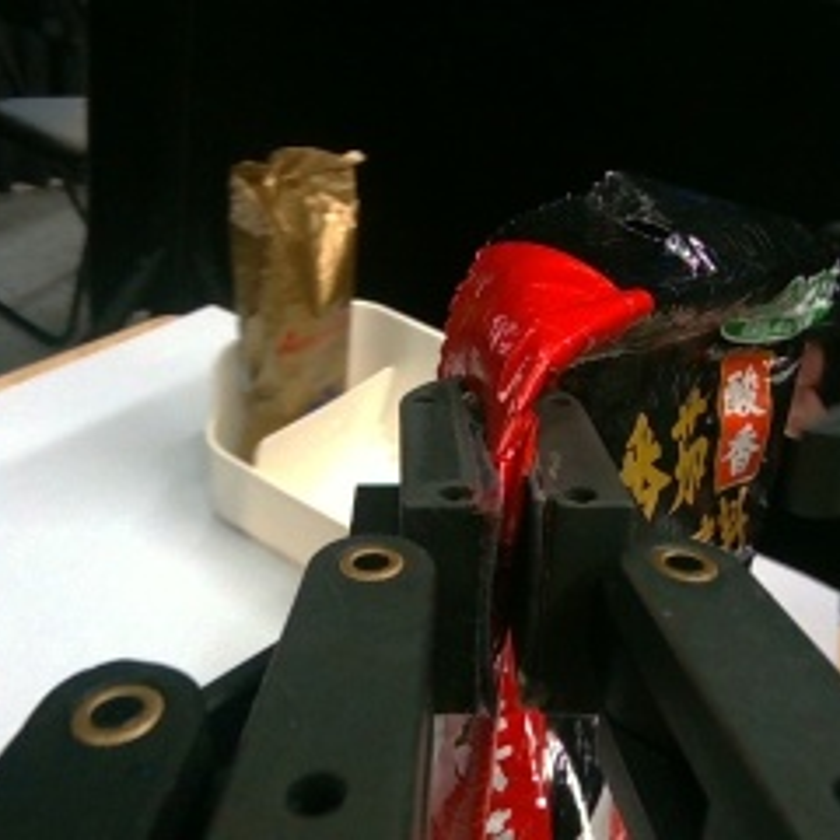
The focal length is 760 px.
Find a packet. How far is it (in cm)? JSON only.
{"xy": [292, 190], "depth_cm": 35.8}
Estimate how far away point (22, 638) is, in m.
0.321
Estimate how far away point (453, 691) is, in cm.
8.1
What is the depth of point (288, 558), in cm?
39.0
